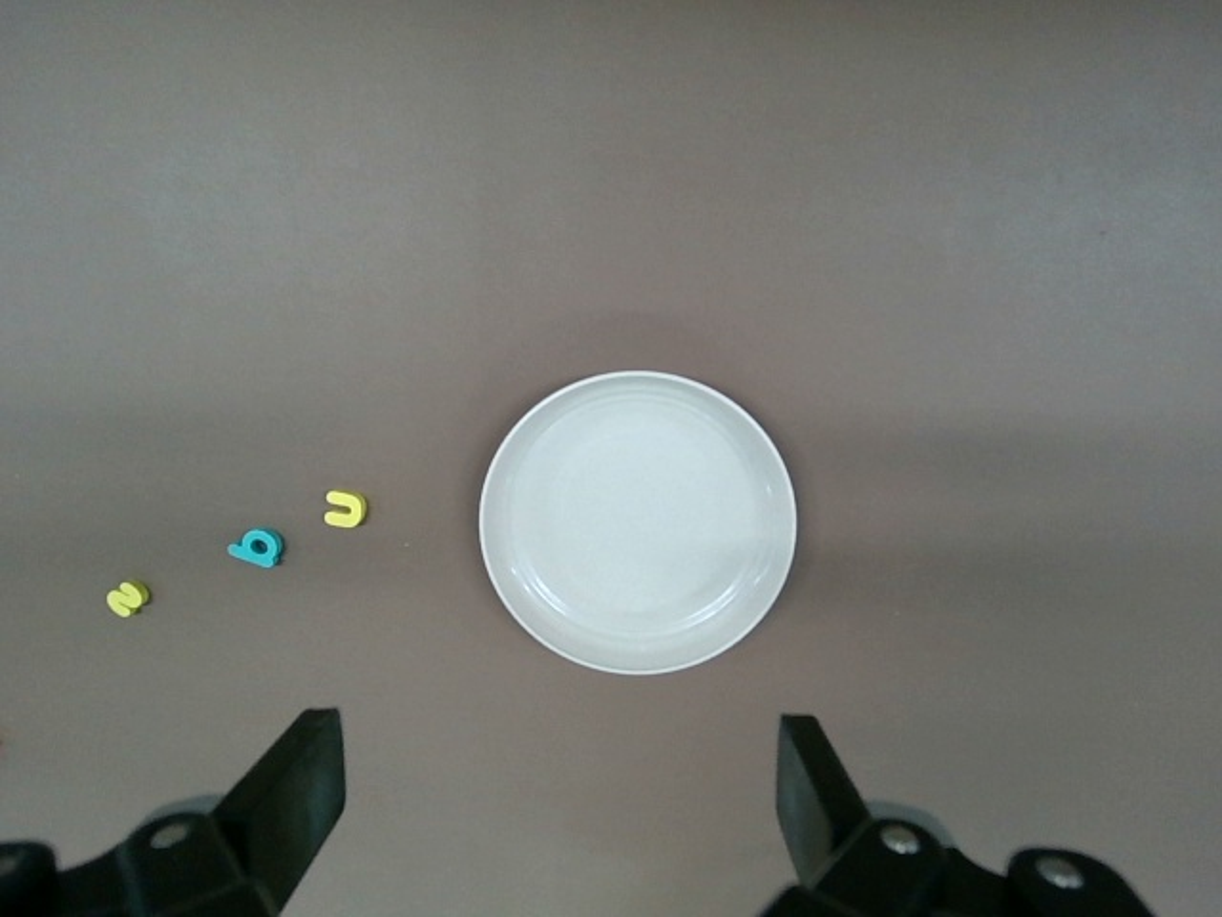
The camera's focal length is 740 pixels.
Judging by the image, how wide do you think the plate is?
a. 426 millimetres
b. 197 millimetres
b
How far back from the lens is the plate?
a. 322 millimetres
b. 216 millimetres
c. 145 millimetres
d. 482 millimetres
d
